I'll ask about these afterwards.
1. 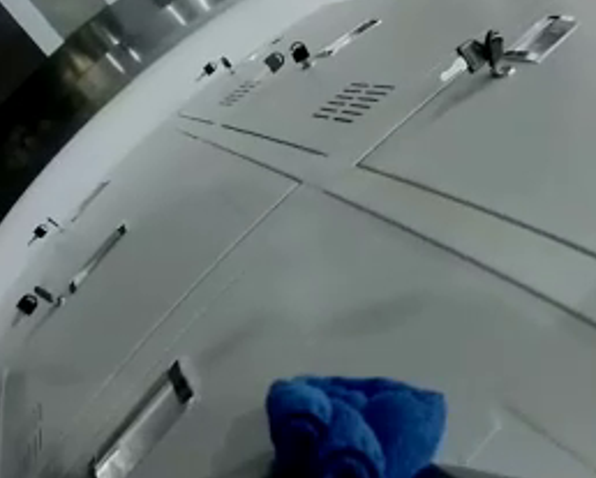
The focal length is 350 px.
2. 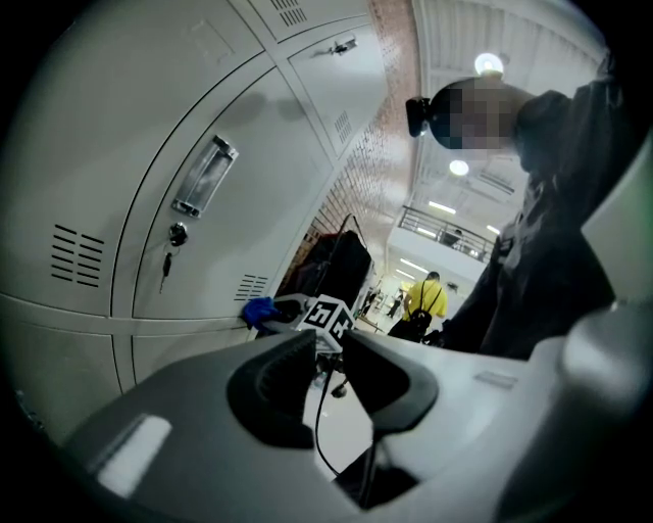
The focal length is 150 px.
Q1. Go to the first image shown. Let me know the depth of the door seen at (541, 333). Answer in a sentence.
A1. The door seen at (541, 333) appears at a camera distance of 0.106 m.

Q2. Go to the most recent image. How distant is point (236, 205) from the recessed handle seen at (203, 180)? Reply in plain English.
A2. Straight-line distance, the recessed handle seen at (203, 180) to point (236, 205): 0.061 m.

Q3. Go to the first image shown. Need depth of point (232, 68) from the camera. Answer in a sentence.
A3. The range from the camera to point (232, 68) is 0.736 m.

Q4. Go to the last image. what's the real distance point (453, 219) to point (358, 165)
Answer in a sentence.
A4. Going straight from point (453, 219) to point (358, 165) covers 4.827 m.

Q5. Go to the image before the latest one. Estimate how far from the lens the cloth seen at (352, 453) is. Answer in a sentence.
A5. The depth of the cloth seen at (352, 453) is 0.072 m.

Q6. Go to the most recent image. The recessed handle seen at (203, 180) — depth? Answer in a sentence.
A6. The distance between the lens and the recessed handle seen at (203, 180) is 0.149 m.

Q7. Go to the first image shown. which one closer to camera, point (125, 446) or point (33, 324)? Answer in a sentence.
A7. The nearer to the camera, of point (125, 446) and point (33, 324), is point (125, 446).

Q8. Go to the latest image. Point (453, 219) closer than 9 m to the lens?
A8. yes

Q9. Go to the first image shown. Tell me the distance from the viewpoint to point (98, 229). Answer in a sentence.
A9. The camera's distance to point (98, 229) comes out to 0.484 m.

